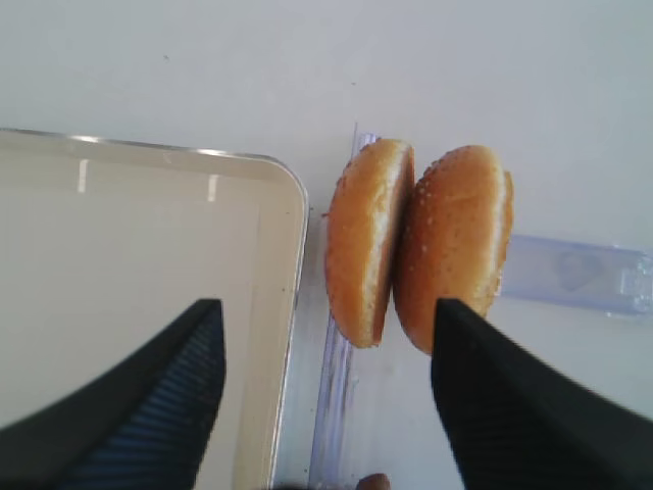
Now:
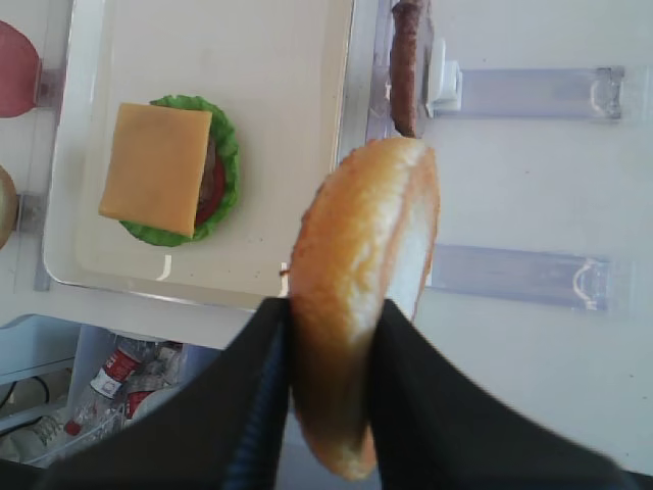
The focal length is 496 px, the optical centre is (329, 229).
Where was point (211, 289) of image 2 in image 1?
out of view
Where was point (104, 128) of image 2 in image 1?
out of view
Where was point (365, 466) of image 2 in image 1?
moved
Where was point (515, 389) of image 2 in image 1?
out of view
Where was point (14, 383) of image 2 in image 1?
out of view
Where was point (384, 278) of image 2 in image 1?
moved
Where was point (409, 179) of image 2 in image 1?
moved
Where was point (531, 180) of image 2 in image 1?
out of view
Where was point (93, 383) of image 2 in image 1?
out of view
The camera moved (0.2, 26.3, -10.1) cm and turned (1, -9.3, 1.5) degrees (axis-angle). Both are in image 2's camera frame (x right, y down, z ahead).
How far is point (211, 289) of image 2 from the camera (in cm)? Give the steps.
Same point in image 1: out of view, so can't triangulate
Depth: about 40.6 cm
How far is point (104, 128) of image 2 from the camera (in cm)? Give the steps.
Same point in image 1: out of view, so can't triangulate
Depth: about 44.6 cm
